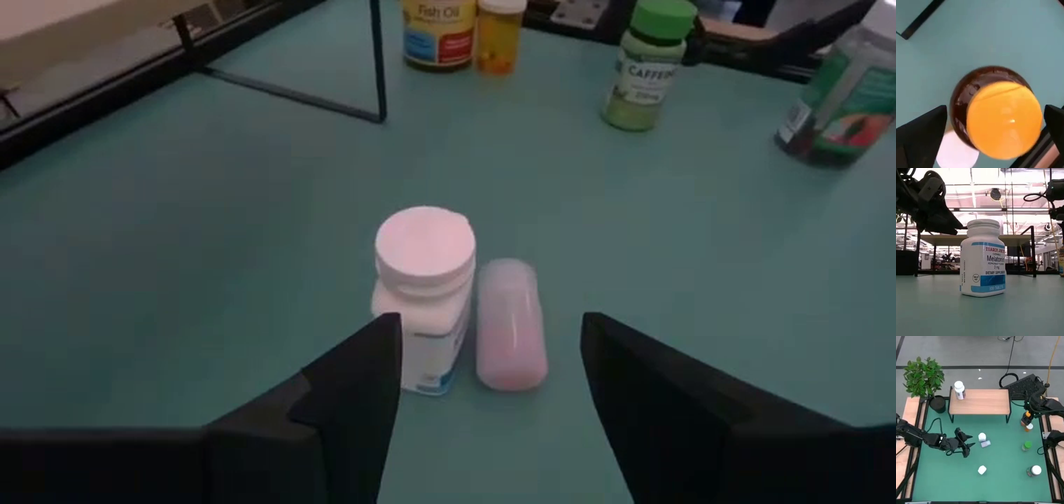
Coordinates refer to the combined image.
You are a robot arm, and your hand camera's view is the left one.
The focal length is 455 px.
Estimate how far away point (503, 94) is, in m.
0.415
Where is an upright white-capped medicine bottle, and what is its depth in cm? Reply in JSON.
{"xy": [425, 293], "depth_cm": 16.9}
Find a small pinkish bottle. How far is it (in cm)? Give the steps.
Location: (510, 325)
Edges: (512, 257), (512, 391)
Size in the image = 391 - 257 = 134 px
Physical size ~ 6.7 cm
Depth = focal length * physical size / size in the image = 455 * 6.7 / 134 = 22.8 cm
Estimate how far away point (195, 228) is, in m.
0.285
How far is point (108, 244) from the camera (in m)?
0.272
